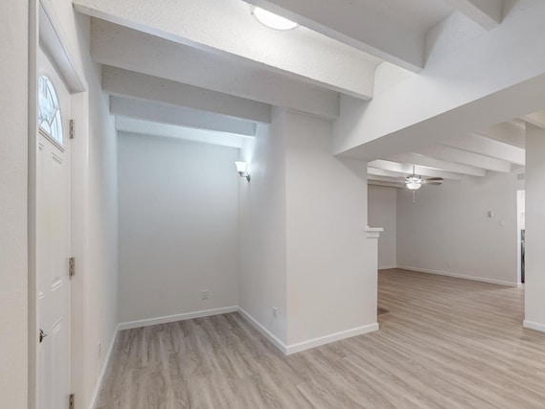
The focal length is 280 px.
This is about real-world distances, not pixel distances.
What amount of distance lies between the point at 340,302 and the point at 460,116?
85.1 inches

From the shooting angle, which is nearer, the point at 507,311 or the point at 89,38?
the point at 89,38

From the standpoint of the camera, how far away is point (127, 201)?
3.69 meters

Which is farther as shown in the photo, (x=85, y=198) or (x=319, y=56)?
(x=319, y=56)

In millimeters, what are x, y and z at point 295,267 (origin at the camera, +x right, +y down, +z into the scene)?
(241, 650, 2852)

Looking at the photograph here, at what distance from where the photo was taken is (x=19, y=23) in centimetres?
86

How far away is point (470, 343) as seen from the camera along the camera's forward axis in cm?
291

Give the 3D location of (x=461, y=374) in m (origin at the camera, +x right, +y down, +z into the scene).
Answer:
(1.63, 1.46, 2.33)

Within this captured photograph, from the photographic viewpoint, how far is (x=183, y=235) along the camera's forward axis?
13.0 feet

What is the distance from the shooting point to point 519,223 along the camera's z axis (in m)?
5.52

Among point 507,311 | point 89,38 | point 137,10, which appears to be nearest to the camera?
point 137,10

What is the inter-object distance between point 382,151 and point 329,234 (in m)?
1.05

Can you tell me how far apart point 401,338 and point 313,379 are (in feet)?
4.36

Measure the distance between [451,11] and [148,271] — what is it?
161 inches

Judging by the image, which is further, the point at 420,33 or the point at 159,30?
the point at 420,33

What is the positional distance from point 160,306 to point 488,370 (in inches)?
145

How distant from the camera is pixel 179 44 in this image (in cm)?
212

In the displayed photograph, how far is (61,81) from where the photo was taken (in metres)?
1.54

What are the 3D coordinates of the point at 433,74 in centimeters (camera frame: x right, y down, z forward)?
(116, -94, 196)

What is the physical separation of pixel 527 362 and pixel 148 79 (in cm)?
432

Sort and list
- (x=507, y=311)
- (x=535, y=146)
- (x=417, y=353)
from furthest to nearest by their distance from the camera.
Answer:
1. (x=507, y=311)
2. (x=535, y=146)
3. (x=417, y=353)

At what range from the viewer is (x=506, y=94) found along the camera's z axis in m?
1.62

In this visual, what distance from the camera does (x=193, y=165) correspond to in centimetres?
403
